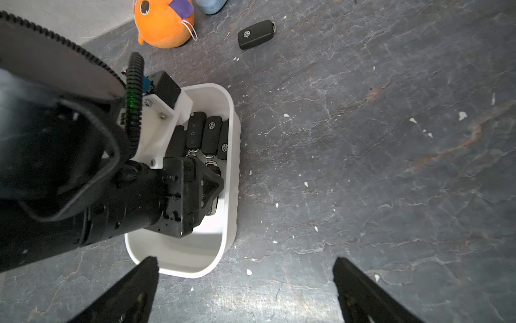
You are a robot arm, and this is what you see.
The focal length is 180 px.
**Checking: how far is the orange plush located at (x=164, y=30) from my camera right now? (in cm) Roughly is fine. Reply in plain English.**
The orange plush located at (x=164, y=30) appears at a camera distance of 33 cm.

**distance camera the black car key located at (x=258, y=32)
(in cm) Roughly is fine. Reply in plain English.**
Relative to the camera, the black car key located at (x=258, y=32) sits at a depth of 32 cm.

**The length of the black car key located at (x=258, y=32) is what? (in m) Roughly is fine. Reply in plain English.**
The actual length of the black car key located at (x=258, y=32) is close to 0.07 m.

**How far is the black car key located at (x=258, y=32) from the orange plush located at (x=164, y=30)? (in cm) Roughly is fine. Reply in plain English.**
Taking depth into account, the black car key located at (x=258, y=32) and the orange plush located at (x=164, y=30) are 17 cm apart.

